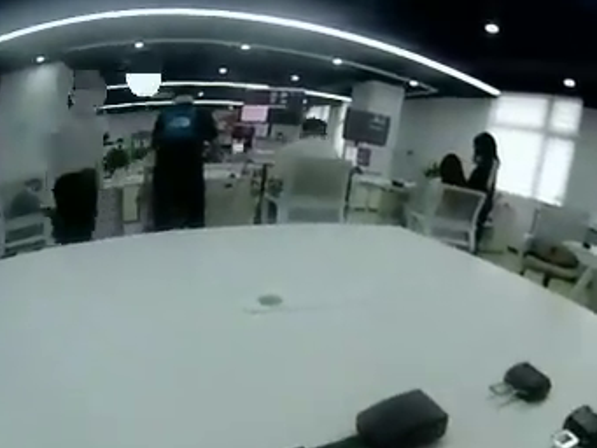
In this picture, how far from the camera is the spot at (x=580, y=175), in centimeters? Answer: Roughly 368.9cm.
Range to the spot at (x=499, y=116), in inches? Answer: Roughly 192.9in.
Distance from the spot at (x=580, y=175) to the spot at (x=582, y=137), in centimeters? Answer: Roughly 54.4cm.
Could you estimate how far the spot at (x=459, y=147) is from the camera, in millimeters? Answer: Roughly 5451mm.
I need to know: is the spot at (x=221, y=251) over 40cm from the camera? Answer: Yes.
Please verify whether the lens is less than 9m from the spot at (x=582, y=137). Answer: Yes.
